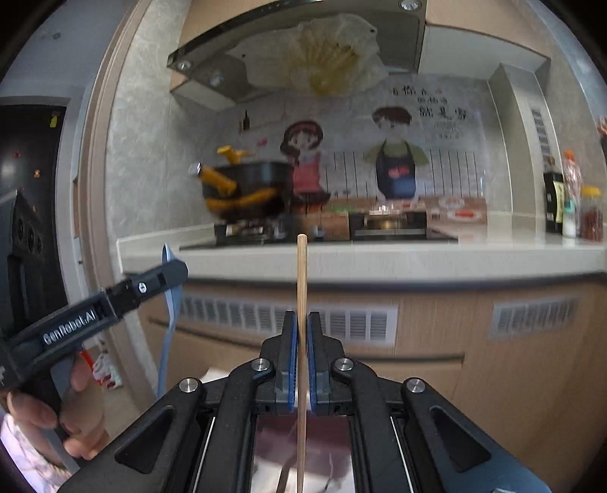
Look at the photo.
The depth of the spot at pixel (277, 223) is 719 mm.
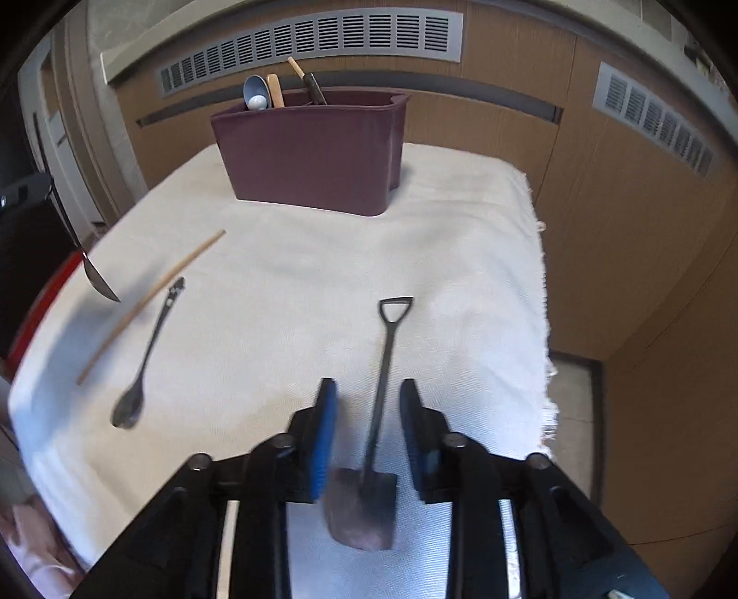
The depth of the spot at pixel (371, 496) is 116 mm.
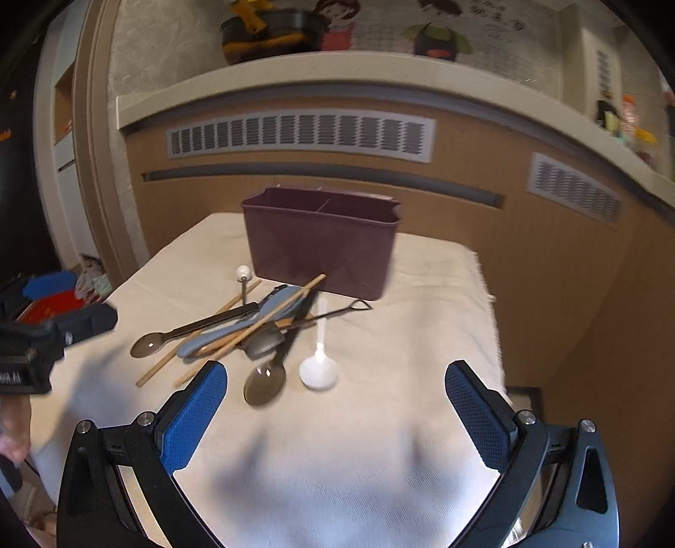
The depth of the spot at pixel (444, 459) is 154 mm.
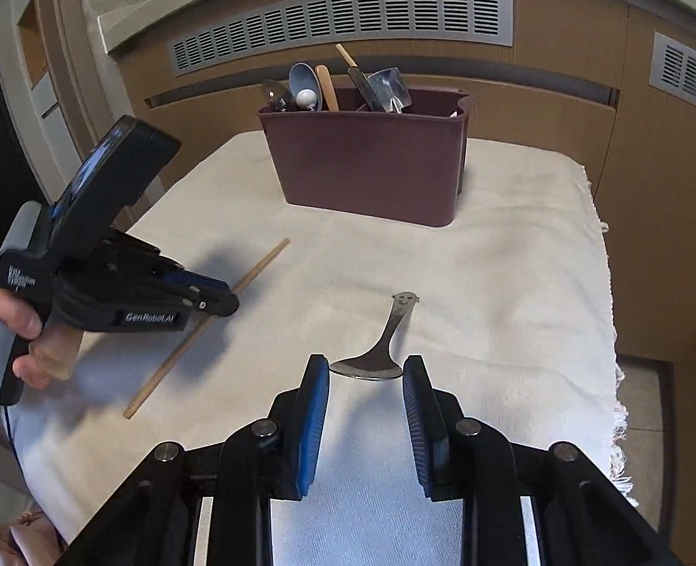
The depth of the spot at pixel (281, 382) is 202 mm.
